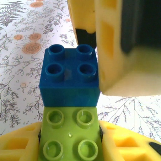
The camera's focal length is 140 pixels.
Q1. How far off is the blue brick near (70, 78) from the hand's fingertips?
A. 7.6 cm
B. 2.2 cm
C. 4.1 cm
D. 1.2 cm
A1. C

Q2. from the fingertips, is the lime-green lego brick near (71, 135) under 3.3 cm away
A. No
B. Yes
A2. B

